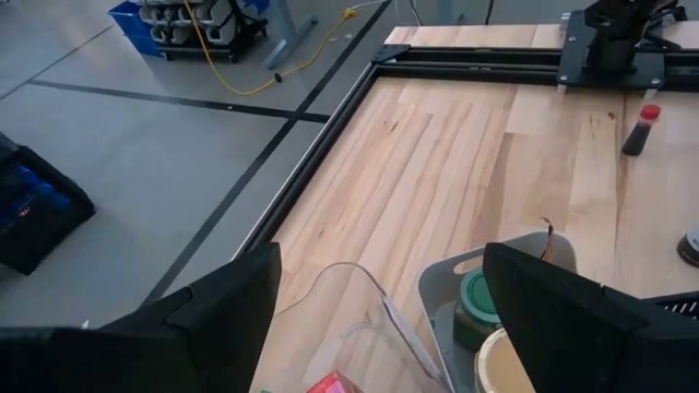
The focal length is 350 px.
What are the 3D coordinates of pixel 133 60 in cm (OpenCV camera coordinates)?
(-208.7, -132.8, 334.2)

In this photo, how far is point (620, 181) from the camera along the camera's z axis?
16.22 inches

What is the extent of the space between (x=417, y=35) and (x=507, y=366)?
2.201 feet

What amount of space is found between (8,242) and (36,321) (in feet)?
1.48

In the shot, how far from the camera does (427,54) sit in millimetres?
659

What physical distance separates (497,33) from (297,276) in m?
0.58

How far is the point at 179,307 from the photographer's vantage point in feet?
0.22

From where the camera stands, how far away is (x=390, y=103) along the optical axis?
24.19 inches

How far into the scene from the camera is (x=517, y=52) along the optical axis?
23.22 inches

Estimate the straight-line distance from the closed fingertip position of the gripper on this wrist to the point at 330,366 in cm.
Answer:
29.6

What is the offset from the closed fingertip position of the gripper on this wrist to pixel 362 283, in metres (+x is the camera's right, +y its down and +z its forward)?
(0.001, 0.078, 0.302)

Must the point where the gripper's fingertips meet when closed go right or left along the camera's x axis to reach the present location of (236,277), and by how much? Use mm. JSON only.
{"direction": "left", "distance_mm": 37}

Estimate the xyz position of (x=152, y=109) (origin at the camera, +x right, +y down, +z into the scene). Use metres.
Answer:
(-1.510, -0.679, 2.651)

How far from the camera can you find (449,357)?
1.083 ft

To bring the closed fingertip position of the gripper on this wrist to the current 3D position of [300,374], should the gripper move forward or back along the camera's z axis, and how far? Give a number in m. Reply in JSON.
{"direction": "forward", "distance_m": 0.253}

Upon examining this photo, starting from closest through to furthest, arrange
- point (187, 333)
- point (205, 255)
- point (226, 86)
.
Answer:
1. point (187, 333)
2. point (205, 255)
3. point (226, 86)

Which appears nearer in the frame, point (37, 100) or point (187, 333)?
point (187, 333)

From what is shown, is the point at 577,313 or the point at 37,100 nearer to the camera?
the point at 577,313

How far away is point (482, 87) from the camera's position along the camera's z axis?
58.0 centimetres

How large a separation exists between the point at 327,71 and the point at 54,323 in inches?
80.14

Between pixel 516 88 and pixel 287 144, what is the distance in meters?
1.58

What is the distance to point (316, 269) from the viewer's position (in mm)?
439

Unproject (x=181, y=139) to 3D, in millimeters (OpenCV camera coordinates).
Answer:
(-1112, -394, 2295)

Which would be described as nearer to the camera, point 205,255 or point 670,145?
point 670,145

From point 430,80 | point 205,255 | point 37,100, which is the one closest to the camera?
point 430,80

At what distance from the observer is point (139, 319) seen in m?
0.06

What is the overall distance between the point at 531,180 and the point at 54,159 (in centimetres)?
313.4
